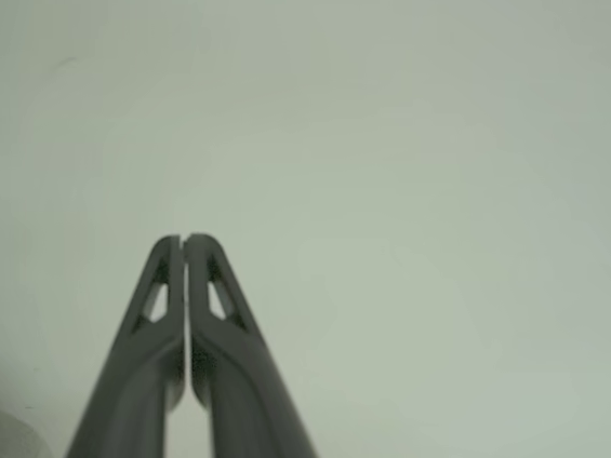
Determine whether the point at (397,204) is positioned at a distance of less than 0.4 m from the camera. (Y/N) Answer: N.
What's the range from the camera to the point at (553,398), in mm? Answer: Approx. 915 mm.
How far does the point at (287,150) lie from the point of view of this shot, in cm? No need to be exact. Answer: Approx. 61 cm.
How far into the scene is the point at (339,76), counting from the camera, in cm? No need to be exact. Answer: Approx. 57 cm.
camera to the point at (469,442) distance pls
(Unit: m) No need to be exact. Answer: Approx. 0.96 m.
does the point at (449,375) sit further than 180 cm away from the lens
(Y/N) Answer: N.
